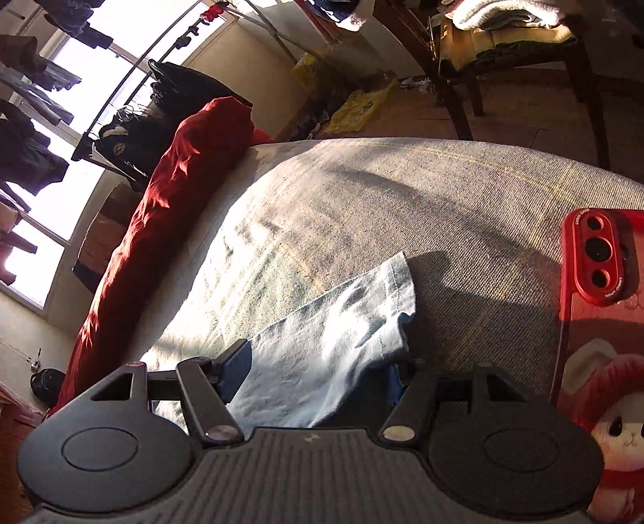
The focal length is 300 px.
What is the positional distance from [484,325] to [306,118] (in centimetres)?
242.7

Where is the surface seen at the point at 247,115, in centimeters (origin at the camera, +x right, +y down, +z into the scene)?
(-15.5, -39.1, 64.1)

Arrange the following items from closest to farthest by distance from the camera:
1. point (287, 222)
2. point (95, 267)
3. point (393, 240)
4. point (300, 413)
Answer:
point (300, 413), point (393, 240), point (287, 222), point (95, 267)

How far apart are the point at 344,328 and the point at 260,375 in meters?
0.077

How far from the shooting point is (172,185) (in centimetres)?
65.4

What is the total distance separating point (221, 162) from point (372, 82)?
1422mm

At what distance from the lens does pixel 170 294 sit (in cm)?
53.2

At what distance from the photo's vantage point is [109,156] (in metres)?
1.170

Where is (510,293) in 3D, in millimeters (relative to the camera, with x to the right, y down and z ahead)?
(95, 8, 121)

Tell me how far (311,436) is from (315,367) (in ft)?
0.388

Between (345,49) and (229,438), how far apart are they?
1910mm

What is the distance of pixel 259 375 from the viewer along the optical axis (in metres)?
0.207

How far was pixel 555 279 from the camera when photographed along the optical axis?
0.106 m

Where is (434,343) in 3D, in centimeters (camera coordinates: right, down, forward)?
(6.1, 3.3, 13.7)

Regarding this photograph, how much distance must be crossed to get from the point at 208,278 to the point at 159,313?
20.2 cm

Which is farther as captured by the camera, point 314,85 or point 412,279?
point 314,85

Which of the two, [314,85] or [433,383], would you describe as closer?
[433,383]

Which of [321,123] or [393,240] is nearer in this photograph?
[393,240]

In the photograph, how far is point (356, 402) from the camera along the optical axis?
140 mm

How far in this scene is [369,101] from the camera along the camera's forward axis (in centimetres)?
146.7

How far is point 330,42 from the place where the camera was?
1323mm

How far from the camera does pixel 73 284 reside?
2023mm

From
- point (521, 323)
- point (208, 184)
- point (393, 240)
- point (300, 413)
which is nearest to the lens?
point (521, 323)
